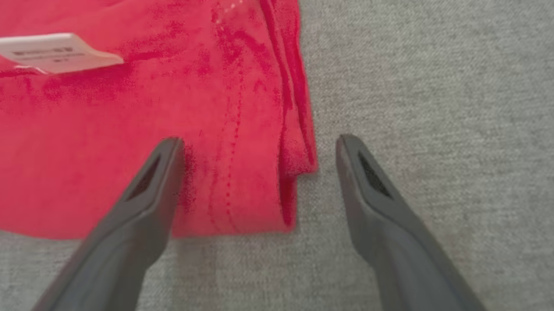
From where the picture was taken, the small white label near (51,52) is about 0.127 metres away.
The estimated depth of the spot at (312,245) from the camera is 0.104 metres.
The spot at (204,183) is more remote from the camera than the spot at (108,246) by 0.036 metres.
